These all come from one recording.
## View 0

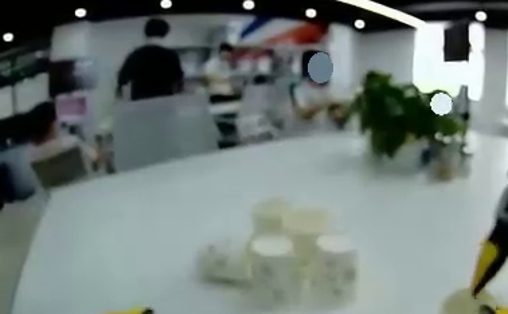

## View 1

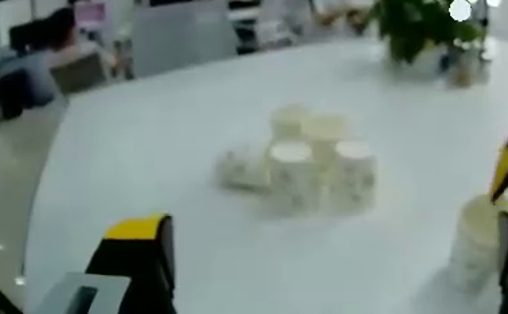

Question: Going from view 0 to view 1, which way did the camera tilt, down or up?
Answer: down

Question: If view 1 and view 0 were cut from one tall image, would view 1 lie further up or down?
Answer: down

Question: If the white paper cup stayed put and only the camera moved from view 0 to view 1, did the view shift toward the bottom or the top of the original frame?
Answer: the bottom

